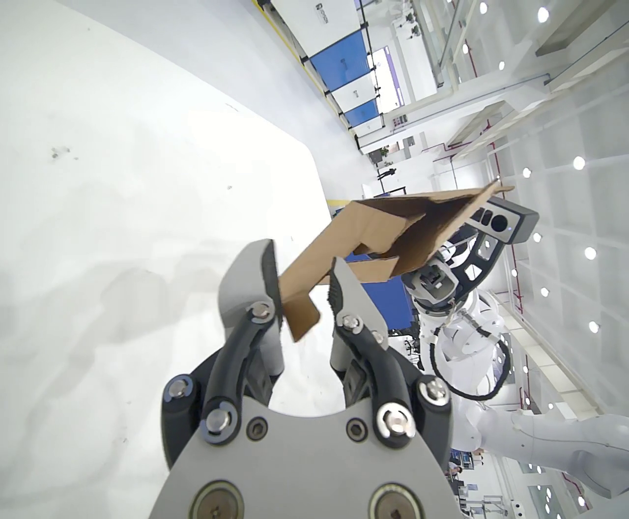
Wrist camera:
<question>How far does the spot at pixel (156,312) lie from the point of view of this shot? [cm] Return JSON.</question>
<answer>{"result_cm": 18.3}</answer>
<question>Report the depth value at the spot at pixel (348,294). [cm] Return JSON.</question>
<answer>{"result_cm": 10.7}</answer>
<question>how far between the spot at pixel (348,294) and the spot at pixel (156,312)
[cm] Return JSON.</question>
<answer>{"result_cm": 15.9}</answer>
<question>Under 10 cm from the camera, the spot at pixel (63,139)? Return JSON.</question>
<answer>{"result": false}</answer>
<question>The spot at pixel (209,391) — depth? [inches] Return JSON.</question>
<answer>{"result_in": 2.6}</answer>
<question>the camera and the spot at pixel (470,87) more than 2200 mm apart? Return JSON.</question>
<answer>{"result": true}</answer>
